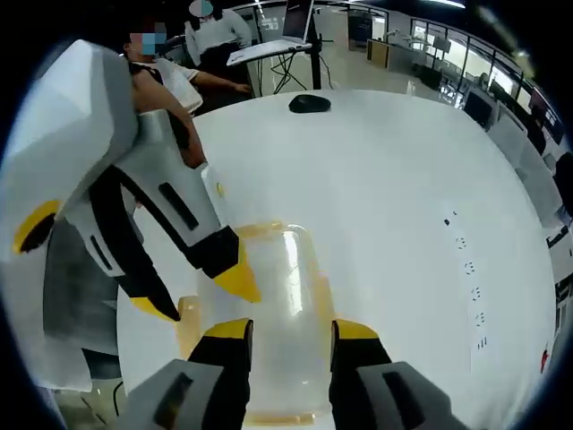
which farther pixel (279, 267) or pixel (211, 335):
pixel (279, 267)
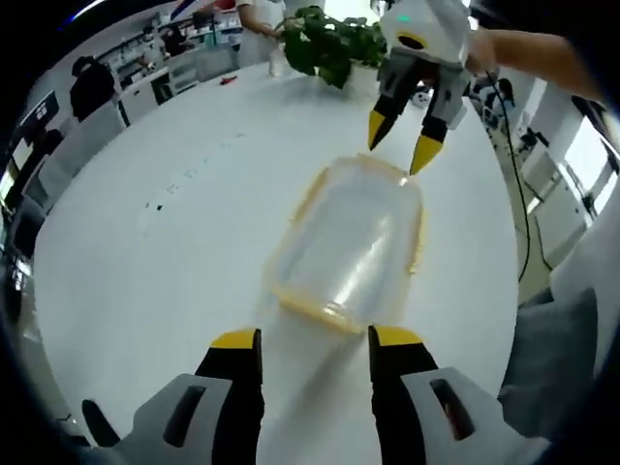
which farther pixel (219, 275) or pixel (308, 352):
pixel (219, 275)
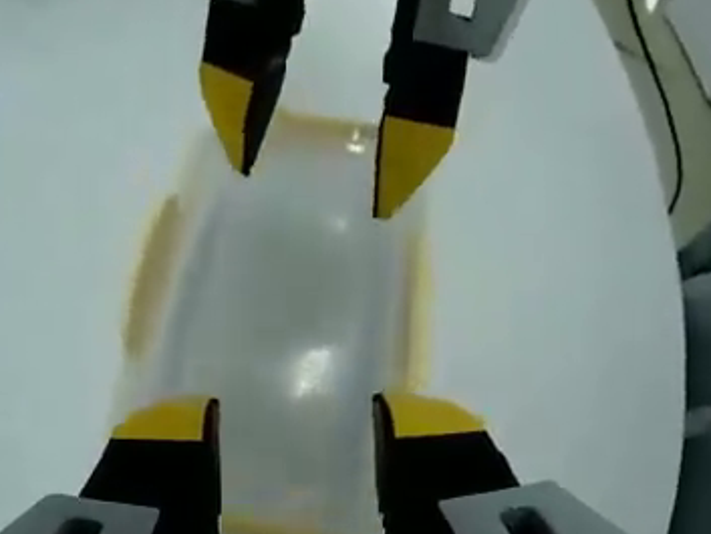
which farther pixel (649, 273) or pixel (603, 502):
pixel (649, 273)
